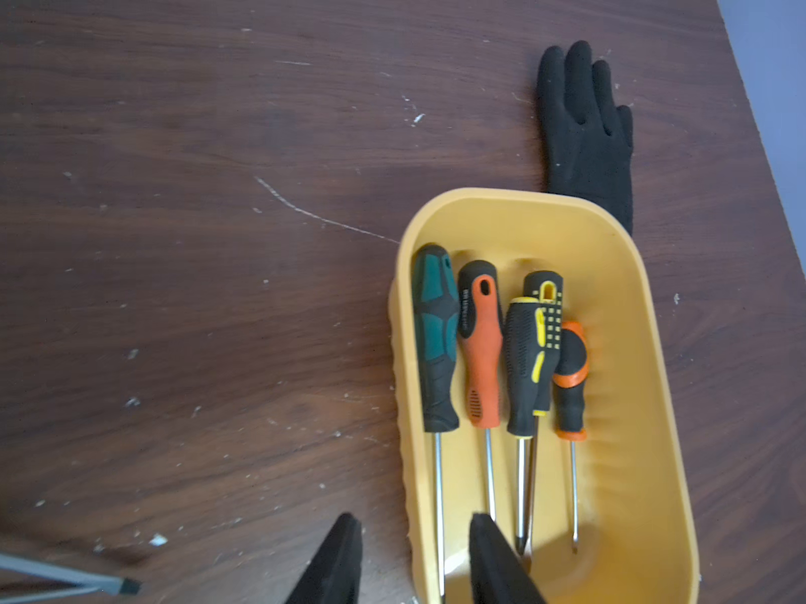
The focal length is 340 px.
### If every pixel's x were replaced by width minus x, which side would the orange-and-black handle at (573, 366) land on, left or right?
left

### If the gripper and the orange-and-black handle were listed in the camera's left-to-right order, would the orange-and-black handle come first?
no

